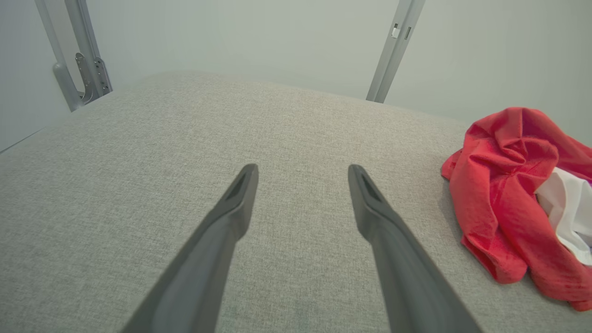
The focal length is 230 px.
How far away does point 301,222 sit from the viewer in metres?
0.200

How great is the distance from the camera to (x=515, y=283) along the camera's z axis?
185 mm

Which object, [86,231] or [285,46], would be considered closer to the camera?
[86,231]

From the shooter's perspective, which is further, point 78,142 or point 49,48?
point 49,48

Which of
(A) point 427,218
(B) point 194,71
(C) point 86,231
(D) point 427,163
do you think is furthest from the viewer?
(B) point 194,71

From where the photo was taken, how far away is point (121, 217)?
7.05 inches

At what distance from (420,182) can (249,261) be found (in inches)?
8.22

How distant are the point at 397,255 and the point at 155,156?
244mm

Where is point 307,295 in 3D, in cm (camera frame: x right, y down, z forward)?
(0.8, 9.8, 16.0)

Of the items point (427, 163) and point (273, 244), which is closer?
point (273, 244)

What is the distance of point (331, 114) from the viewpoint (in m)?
0.360

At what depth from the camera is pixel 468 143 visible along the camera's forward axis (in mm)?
233

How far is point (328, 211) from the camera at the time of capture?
0.696 feet

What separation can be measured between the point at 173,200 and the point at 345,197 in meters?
0.160

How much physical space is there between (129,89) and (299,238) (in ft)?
1.086

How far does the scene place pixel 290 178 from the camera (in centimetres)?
23.7

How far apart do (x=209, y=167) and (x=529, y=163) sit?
1.012ft

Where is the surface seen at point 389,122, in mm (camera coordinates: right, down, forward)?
(153, -60, 369)

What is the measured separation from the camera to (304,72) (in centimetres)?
68.5

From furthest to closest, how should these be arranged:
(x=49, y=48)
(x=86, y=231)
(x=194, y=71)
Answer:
(x=49, y=48) → (x=194, y=71) → (x=86, y=231)

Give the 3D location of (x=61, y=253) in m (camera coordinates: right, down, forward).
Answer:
(-0.167, 0.067, 0.151)

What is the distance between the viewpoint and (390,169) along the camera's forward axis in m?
0.272

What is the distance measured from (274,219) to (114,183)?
150mm
